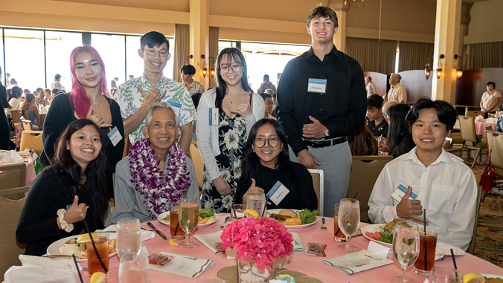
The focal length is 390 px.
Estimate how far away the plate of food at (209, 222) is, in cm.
179.2
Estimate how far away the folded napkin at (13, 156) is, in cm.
333.2
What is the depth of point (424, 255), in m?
1.32
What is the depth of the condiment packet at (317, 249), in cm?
146.9
